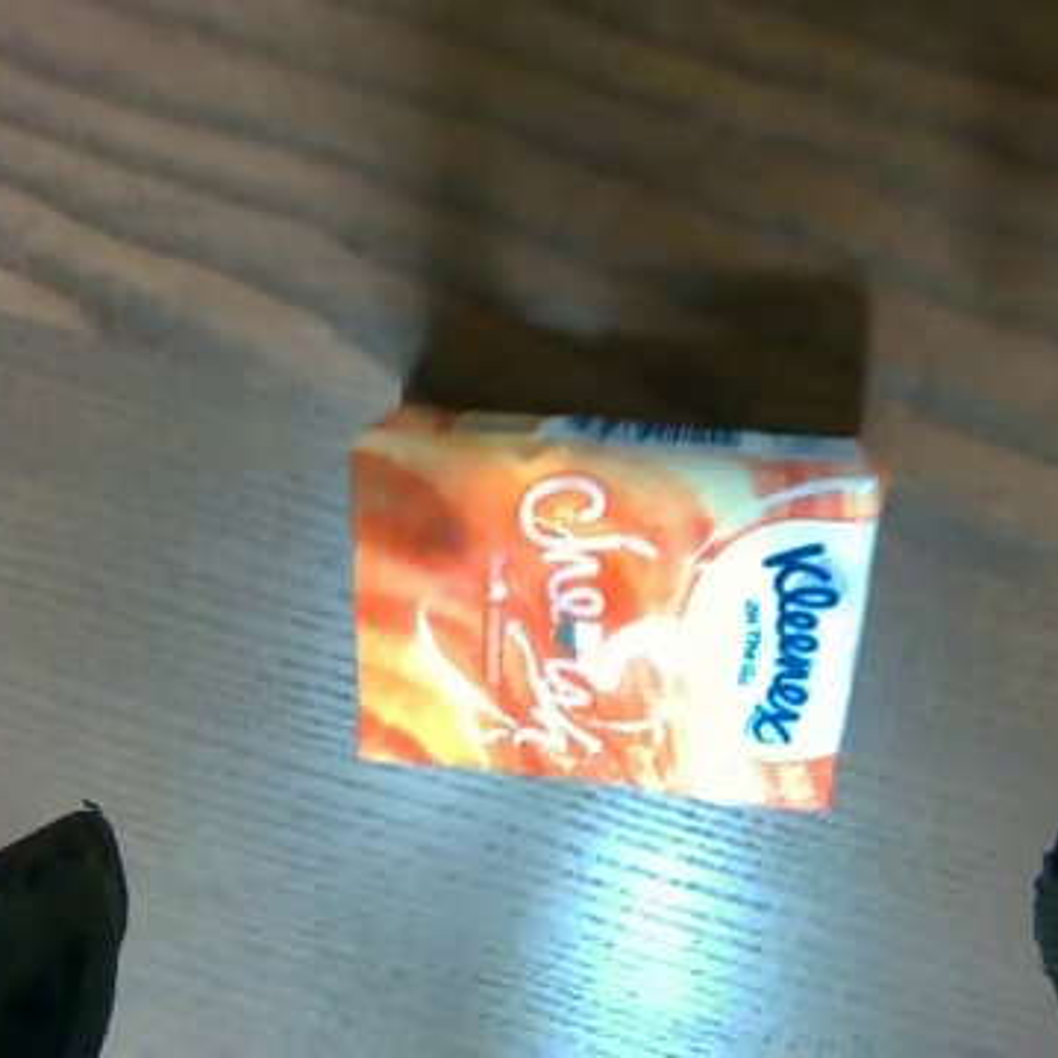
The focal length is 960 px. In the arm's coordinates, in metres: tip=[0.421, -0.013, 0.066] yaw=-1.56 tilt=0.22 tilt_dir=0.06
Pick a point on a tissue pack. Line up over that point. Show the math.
Tissue pack: pixel (618, 624)
Going straight down, the gripper lands at: (580, 685)
Error right in the image ≈ 0.006 m
Error up in the image ≈ 0.010 m
Image right, in the arm's axes = (cos(yaw), sin(yaw)) = (cos(-1.56), sin(-1.56)) = (0.011, -1.000)
Image up, in the arm's axes = (-sin(yaw), cos(yaw)) = (1.000, 0.011)
Move = error right × image right + error up × image up = 0.006 × (0.011, -1.000) + 0.010 × (1.000, 0.011) = (0.010, -0.006) m
Goal = tip + move = (0.421, -0.013) + (0.010, -0.006) = (0.431, -0.019) m
Length of the move = √(0.010² + (-0.006)²) = 0.012 m
Lined up to begin with (within 0.02 m)? 0.012 < 0.02, so yes
